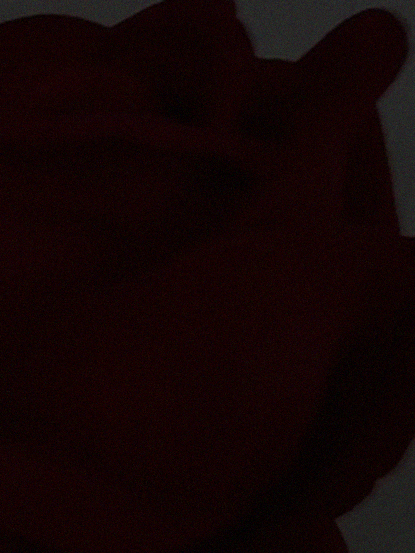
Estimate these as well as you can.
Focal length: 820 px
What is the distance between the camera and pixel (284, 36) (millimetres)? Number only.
133

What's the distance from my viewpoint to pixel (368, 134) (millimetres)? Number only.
133

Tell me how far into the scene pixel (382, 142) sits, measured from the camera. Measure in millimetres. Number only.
134

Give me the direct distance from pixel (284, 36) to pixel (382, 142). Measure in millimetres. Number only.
22

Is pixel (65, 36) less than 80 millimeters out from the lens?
no

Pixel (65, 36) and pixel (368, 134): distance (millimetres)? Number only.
47

